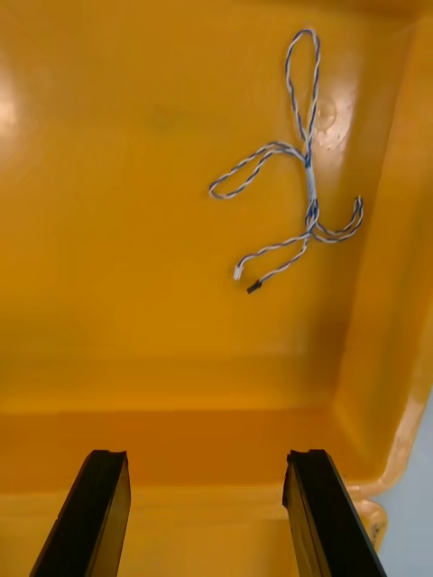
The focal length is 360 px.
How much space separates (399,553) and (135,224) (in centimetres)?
41.3

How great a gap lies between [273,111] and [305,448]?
222mm

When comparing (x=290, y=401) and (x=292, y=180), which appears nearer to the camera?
(x=292, y=180)

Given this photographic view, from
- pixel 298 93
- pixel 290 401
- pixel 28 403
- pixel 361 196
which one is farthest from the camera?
pixel 290 401

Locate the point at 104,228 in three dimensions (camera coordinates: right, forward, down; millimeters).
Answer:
(-65, 220, -37)

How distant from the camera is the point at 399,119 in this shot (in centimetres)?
21.7

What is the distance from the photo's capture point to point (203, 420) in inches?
10.43

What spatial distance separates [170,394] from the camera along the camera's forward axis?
0.869 feet

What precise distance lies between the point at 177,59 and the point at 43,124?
8.3cm

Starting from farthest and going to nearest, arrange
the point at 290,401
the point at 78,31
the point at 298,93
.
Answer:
the point at 290,401 > the point at 298,93 > the point at 78,31

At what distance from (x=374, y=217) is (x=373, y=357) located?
9.4cm

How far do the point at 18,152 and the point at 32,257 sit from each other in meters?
0.06

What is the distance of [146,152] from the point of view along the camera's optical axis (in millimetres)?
209

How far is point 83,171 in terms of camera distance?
20.8cm

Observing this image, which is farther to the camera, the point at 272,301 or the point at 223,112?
the point at 272,301

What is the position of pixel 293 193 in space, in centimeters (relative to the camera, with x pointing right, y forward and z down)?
(5.4, 22.6, -6.0)

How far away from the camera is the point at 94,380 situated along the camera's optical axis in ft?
0.83

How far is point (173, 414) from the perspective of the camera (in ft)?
0.88

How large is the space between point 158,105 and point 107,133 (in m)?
0.03

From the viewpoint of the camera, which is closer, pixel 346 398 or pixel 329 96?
pixel 329 96

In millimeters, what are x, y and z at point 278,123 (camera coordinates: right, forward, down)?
(42, 212, -98)

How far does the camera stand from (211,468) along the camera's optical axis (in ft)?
0.75

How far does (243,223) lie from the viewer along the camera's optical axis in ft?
0.75
